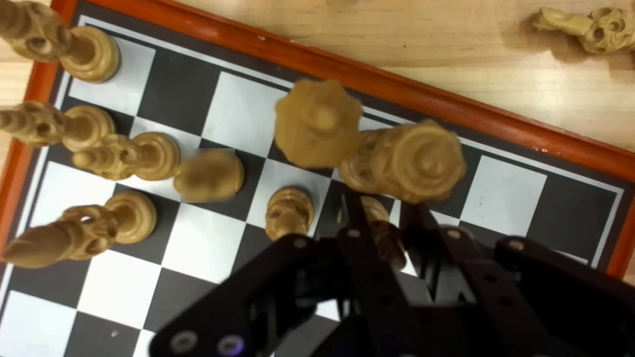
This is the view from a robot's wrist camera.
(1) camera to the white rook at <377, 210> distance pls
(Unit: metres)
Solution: about 0.202 metres
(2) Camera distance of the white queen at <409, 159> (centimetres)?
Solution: about 11.1 centimetres
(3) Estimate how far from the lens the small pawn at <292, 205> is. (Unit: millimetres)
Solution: about 172 millimetres
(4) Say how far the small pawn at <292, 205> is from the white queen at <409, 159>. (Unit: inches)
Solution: about 3.0 inches
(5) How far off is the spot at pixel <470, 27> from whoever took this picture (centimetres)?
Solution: about 22.8 centimetres
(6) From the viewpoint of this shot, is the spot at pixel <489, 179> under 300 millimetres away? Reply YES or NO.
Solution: YES
